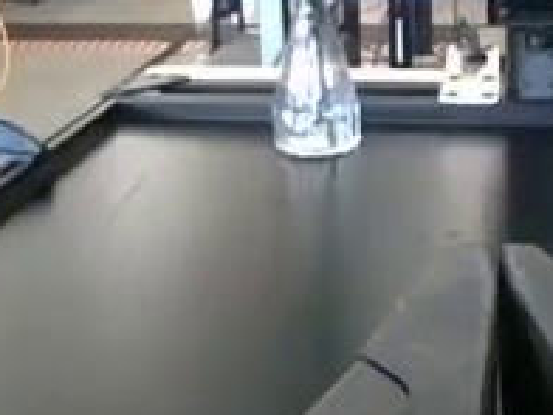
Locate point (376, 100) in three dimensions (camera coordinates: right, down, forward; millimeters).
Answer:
(88, -93, 784)

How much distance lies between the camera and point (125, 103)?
32.69 inches

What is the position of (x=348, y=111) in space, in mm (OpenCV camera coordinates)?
(58, -76, 717)

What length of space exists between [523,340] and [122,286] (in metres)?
0.470

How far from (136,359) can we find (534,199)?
28.5cm

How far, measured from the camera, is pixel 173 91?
0.861 metres

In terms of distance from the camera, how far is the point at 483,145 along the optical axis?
708mm

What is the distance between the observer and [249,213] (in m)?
0.622

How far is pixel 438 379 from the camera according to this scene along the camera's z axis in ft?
0.230

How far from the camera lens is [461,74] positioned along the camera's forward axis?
80.8cm

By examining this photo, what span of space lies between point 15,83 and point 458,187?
3648mm

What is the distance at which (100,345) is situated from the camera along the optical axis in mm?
483

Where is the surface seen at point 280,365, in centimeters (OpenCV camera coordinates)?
(0.4, 7.5, 45.2)

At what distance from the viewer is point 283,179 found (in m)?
0.671

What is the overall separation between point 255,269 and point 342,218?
0.266 ft

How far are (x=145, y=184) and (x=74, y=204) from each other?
52 mm

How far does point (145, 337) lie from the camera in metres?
0.487
